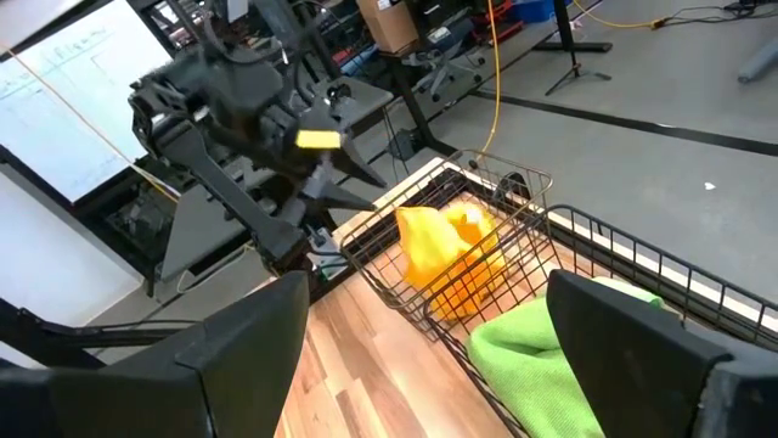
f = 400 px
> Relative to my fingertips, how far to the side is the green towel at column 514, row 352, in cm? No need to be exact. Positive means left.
-10
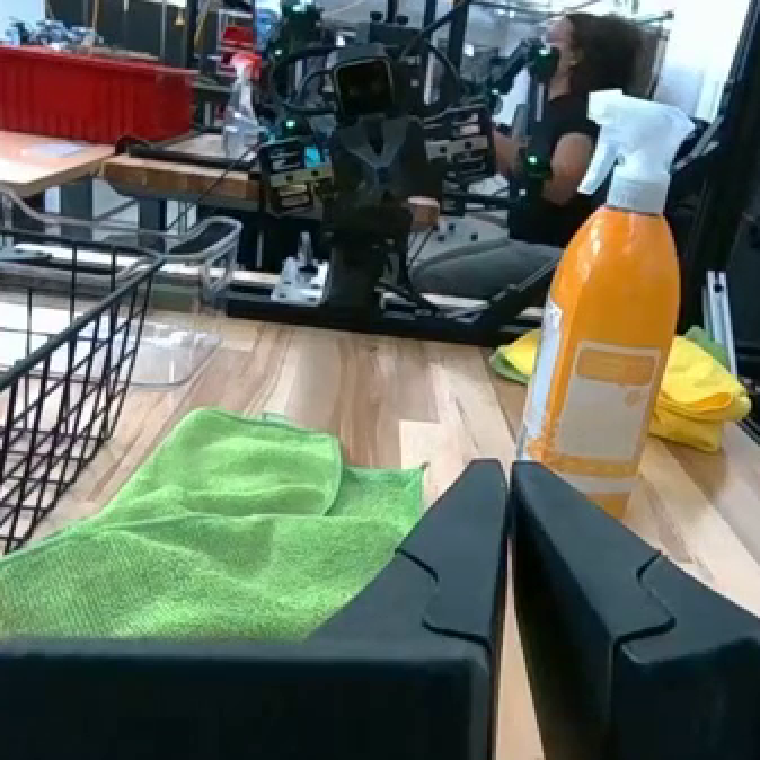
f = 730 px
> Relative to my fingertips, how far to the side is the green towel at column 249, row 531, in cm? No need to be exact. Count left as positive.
11
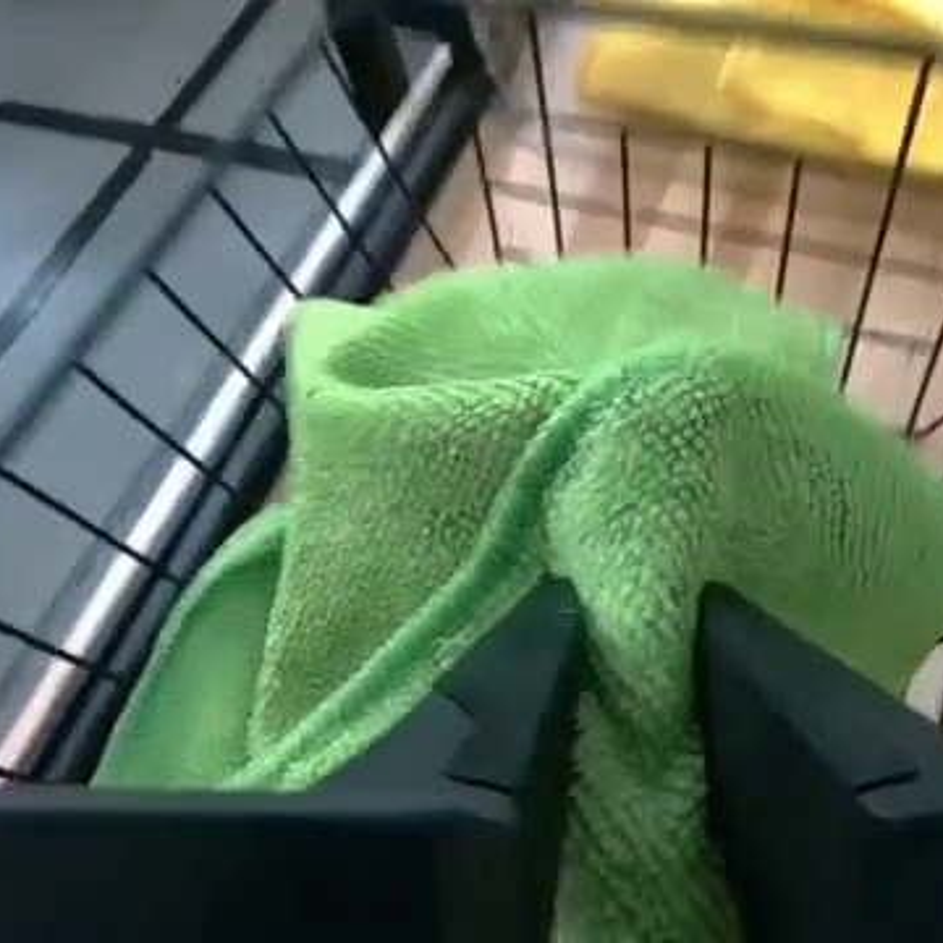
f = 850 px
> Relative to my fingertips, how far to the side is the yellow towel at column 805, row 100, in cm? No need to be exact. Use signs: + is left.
-8
